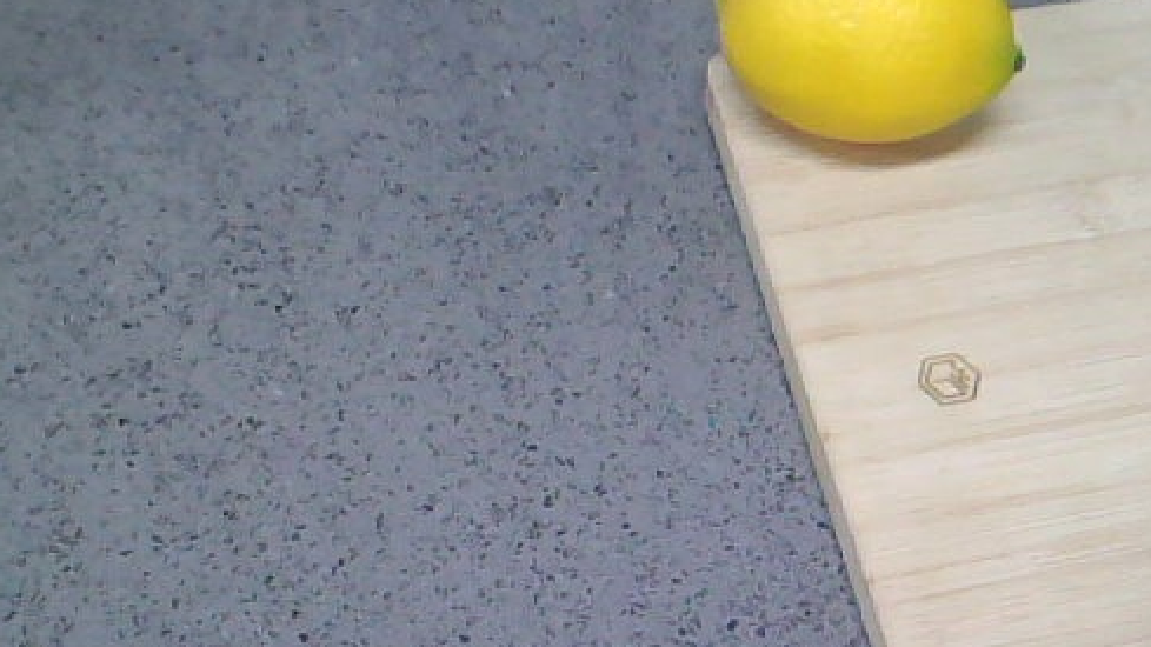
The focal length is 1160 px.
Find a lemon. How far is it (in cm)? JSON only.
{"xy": [867, 29], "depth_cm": 31.8}
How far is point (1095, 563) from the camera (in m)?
0.30
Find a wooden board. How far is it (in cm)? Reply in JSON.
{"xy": [1123, 457], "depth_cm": 31.1}
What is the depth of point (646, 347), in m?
0.35
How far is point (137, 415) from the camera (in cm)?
33.4
